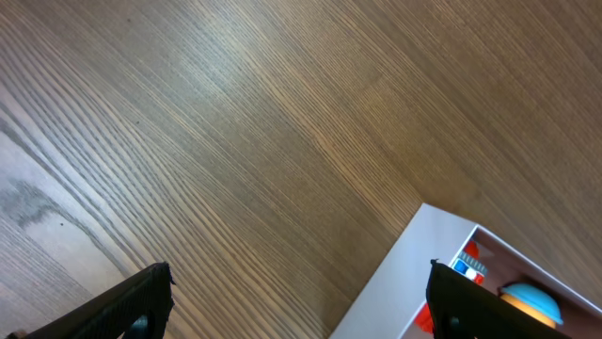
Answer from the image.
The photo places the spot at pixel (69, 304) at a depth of three hundred eleven millimetres.
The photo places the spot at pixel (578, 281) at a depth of three hundred forty-nine millimetres.
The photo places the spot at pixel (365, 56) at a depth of three hundred fifteen millimetres.
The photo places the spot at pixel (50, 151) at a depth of two hundred ninety-nine millimetres.
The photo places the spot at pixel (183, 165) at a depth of three hundred eight millimetres.
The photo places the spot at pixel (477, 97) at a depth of three hundred twenty-six millimetres.
